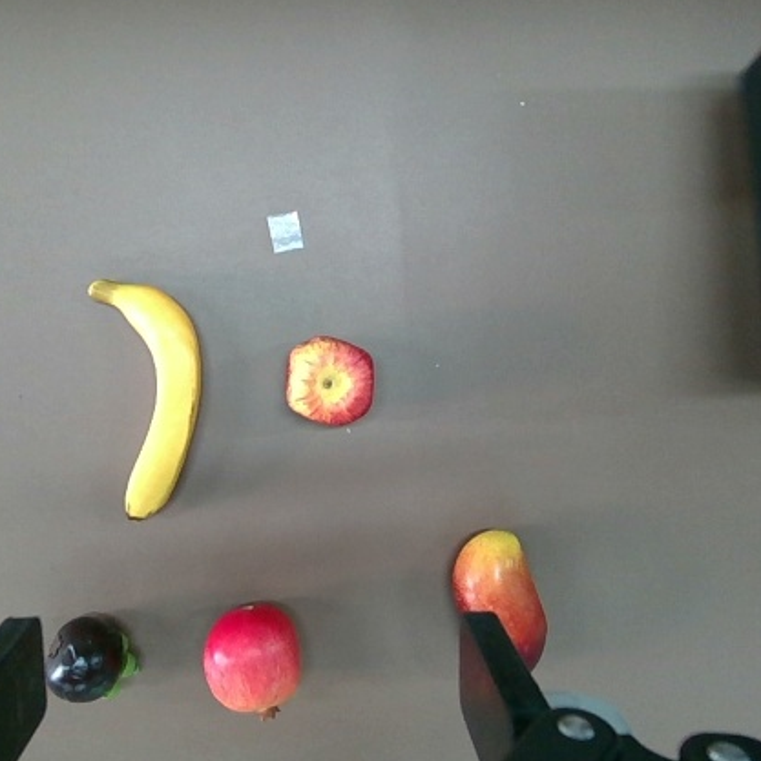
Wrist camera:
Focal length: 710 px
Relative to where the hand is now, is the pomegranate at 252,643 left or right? Confirmed: left.
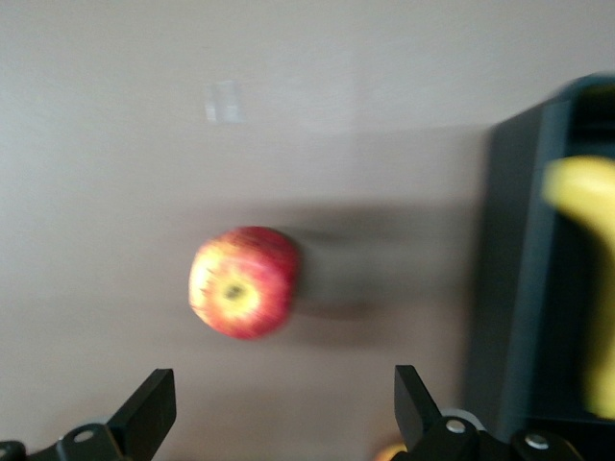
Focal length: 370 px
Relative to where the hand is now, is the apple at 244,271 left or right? Confirmed: left.
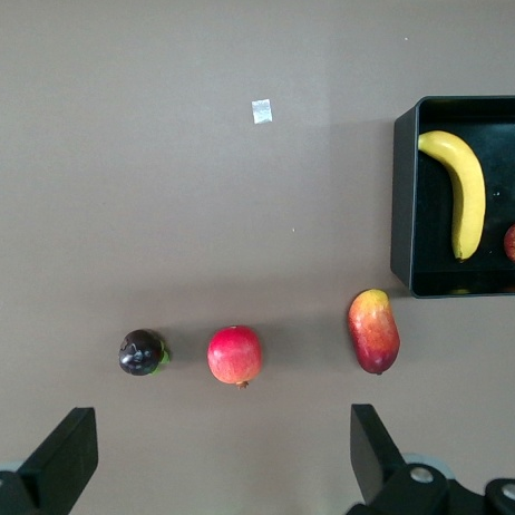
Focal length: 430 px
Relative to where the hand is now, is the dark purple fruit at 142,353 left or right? Confirmed: left.
